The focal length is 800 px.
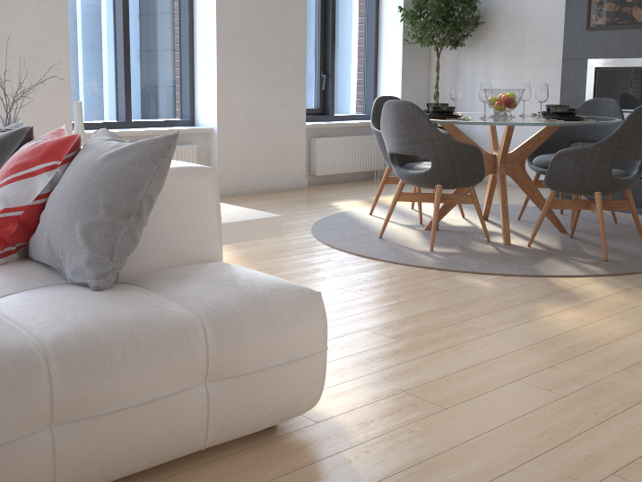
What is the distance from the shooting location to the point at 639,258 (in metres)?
4.62

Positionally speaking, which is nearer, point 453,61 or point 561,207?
point 561,207

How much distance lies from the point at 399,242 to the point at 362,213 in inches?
44.6

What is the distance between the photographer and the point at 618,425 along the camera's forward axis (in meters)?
2.39

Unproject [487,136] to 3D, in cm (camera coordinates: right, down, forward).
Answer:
(167, -105, 799)

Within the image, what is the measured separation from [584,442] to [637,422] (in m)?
0.25

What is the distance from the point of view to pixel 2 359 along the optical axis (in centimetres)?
169

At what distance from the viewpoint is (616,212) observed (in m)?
6.31

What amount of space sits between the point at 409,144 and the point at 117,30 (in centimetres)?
301

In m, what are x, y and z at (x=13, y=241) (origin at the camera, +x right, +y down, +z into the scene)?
(-0.94, 0.00, 2.41)

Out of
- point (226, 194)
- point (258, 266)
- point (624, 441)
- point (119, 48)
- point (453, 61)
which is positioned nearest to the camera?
point (624, 441)

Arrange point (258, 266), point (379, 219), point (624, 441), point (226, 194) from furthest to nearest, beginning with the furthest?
point (226, 194) > point (379, 219) > point (258, 266) > point (624, 441)

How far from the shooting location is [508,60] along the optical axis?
303 inches

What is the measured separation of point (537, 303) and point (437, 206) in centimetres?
123

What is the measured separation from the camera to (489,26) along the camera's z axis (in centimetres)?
780

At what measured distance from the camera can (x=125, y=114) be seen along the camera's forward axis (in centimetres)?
649

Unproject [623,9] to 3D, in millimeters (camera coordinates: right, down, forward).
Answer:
(2455, -1878, 6442)

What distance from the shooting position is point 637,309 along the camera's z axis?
3614 mm

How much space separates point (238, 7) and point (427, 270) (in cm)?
343

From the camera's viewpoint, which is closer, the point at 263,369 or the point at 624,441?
the point at 263,369

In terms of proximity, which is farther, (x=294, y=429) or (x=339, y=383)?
(x=339, y=383)

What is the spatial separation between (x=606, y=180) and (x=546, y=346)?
1.76 metres

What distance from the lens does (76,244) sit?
7.13 ft
